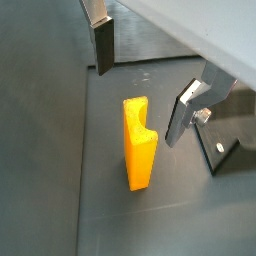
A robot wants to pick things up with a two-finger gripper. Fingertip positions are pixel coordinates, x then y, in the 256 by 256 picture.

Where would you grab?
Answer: [[114, 162], [158, 118]]

